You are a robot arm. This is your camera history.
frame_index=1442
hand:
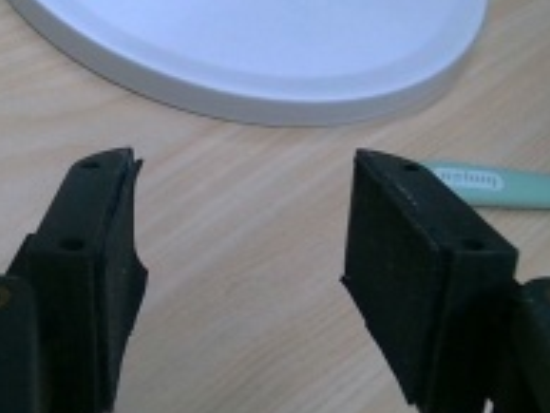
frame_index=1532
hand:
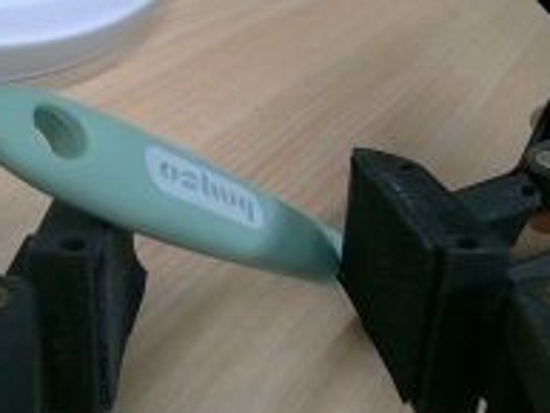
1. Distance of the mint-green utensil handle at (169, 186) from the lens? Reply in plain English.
About 82 mm from the camera.
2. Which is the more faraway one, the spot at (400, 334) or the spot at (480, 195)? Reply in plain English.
It would be the spot at (480, 195).
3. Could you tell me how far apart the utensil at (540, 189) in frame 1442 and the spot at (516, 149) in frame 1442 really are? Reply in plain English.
23 mm or so.
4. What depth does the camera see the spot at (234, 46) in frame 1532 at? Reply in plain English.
It's roughly 202 mm from the lens.
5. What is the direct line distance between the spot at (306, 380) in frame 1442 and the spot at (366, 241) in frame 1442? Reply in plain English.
Best guess: 71 mm.
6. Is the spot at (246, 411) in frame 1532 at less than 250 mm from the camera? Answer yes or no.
Yes
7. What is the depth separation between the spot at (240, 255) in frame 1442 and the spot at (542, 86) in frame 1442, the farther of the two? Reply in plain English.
I'd say 82 mm.
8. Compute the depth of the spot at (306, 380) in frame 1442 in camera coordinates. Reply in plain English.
The spot at (306, 380) in frame 1442 sits about 163 mm away.
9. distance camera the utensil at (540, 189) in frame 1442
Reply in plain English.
218 mm.
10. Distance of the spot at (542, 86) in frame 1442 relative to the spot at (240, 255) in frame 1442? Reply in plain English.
About 155 mm.
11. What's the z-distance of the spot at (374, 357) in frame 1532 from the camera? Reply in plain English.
It's roughly 166 mm from the lens.
